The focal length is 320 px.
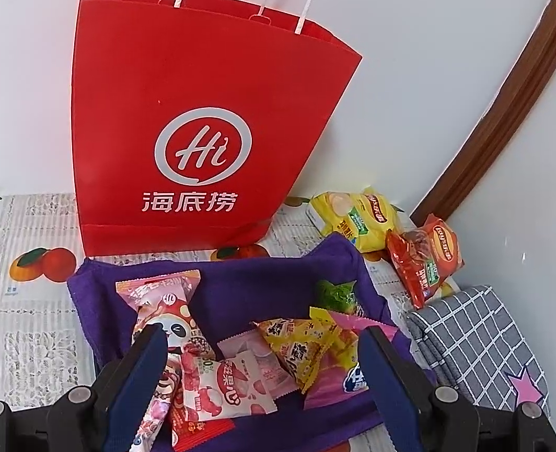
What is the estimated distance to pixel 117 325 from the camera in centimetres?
26.6

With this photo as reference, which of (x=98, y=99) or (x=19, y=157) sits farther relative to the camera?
(x=19, y=157)

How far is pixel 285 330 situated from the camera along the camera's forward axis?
0.969 feet

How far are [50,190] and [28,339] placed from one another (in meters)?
0.213

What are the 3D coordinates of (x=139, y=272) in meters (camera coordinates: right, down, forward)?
(-0.135, 0.044, 0.291)

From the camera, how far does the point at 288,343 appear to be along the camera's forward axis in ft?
0.947

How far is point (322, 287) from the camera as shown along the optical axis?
371 millimetres

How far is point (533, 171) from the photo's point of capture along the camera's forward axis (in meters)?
0.496

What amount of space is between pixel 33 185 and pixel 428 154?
686mm

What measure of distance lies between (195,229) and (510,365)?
0.546m

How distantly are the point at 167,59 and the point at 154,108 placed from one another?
0.041 metres

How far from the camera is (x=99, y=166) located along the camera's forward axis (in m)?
0.237

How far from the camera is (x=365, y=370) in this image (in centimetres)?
10.2

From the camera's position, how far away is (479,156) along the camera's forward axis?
59.3 cm

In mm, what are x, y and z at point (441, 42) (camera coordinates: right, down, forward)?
(253, -285, 389)

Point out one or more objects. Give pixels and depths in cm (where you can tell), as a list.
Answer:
- grey checked cloth [483, 343]: 41.9 cm
- red chip bag [425, 260]: 46.2 cm
- pink strawberry packet [227, 385]: 24.6 cm
- red paper bag [206, 119]: 24.1 cm
- purple towel [247, 302]: 34.7 cm
- panda packet [164, 317]

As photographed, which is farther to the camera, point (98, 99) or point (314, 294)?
point (314, 294)

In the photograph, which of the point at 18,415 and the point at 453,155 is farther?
the point at 453,155
